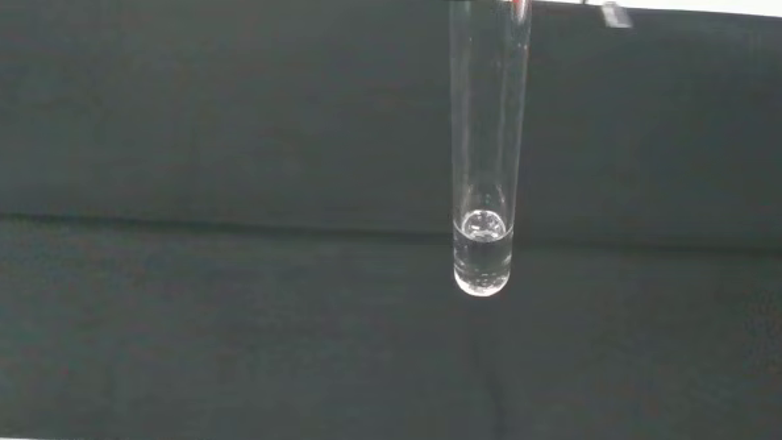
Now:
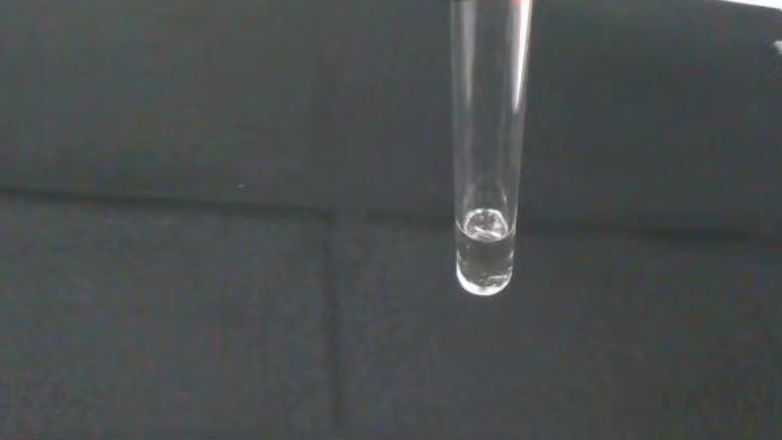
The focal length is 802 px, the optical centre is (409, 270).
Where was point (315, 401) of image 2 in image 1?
[477, 416]
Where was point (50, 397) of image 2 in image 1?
[238, 409]
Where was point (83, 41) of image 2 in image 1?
[242, 86]
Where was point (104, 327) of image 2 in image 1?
[281, 346]
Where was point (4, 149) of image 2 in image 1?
[182, 186]
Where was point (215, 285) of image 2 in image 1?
[376, 306]
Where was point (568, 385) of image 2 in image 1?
[726, 403]
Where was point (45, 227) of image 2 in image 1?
[222, 255]
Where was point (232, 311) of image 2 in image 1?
[393, 331]
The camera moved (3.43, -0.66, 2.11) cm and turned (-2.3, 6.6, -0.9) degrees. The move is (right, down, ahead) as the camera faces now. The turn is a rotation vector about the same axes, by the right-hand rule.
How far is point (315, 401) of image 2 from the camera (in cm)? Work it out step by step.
Match in image 1: (477, 416)
Lens distortion: small
Corrected for the turn = (477, 416) rotated by (2.3, -6.6, 0.9) degrees = (382, 383)
Shift in x = 382 - 315 = 67 px
Pixels from centre = 382 - 409 = -27 px
Depth = (focal length · move right - pixels from centre · move ahead) / shift = (802 · 3.43 - (-27) · 2.11) / 67 = (2750.86 - (-56.97)) / 67 = 2807.83 / 67 = 41.9 cm
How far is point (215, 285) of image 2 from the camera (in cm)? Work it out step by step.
Match in image 1: (376, 306)
Lens distortion: small
Corrected for the turn = (376, 306) rotated by (2.3, -6.6, 0.9) degrees = (282, 273)
Shift in x = 282 - 215 = 67 px
Pixels from centre = 282 - 409 = -127 px
Depth = (focal length · move right - pixels from centre · move ahead) / shift = (802 · 3.43 - (-127) · 2.11) / 67 = (2750.86 - (-267.97)) / 67 = 3018.83 / 67 = 45.1 cm
